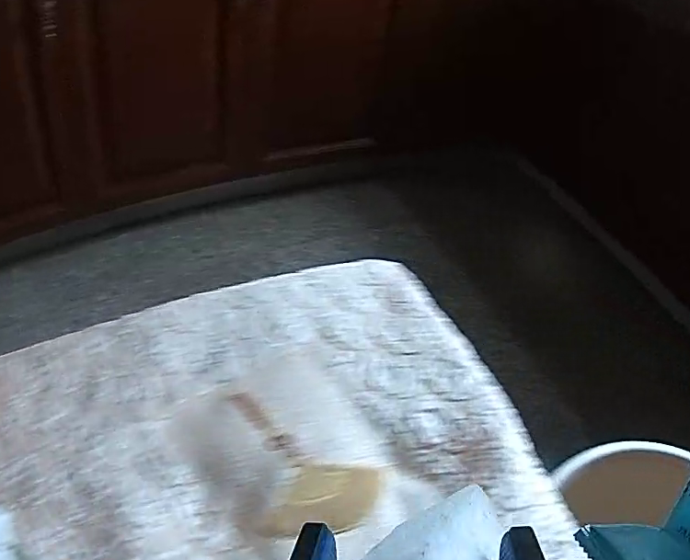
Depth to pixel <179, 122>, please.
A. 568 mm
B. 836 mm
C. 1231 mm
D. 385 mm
C
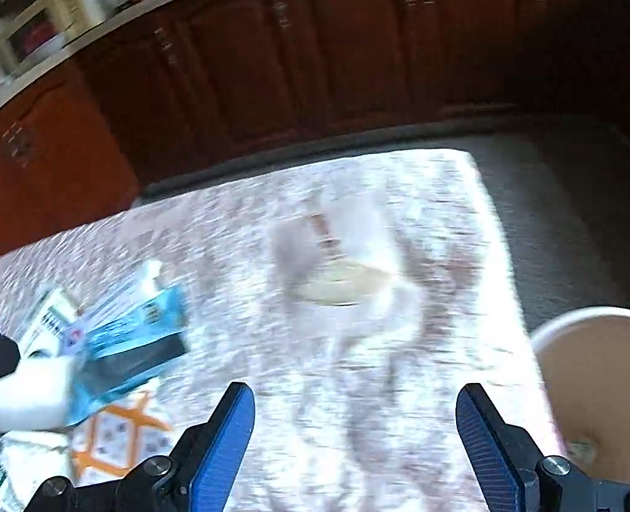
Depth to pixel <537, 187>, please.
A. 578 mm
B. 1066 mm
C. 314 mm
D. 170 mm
B
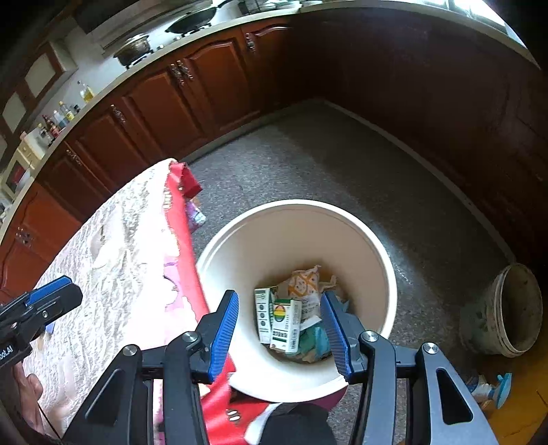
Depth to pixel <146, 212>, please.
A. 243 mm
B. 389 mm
A
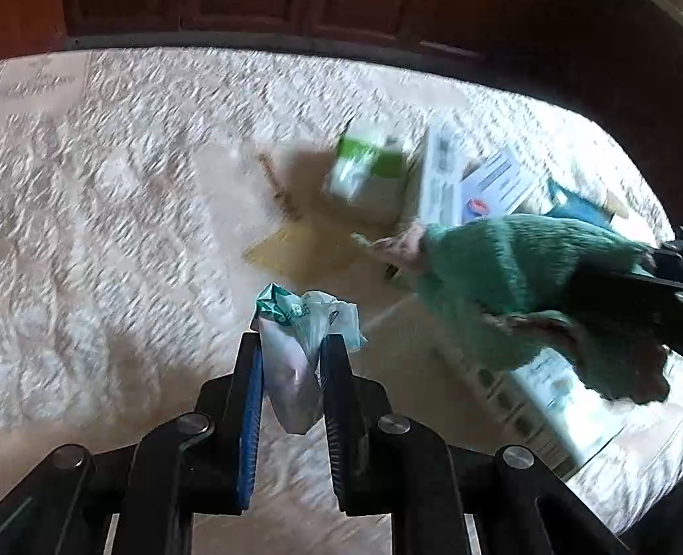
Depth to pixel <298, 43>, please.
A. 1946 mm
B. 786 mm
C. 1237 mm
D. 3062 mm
C
